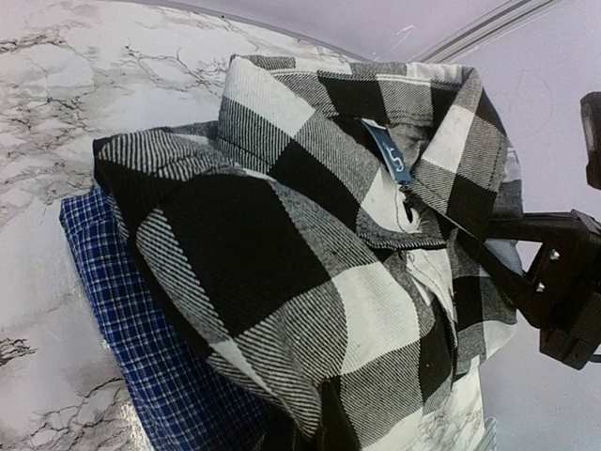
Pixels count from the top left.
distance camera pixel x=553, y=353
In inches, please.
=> 5.1 inches from the camera.
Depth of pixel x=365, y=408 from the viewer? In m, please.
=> It's 0.094 metres away.
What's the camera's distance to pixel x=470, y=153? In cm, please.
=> That's 15.9 centimetres.
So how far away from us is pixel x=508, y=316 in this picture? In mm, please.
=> 182 millimetres or so.
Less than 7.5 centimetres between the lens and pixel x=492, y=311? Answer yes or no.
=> no
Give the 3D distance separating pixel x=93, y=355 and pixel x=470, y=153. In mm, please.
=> Close to 268 millimetres.
